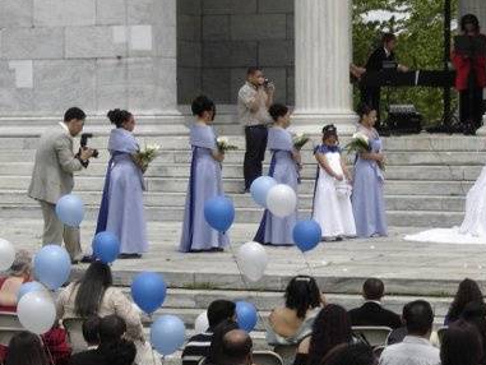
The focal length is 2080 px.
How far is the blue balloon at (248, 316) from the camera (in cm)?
1720.3
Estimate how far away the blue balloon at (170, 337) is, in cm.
1660.9
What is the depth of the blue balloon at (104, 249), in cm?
2115.6
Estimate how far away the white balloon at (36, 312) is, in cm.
1577.3
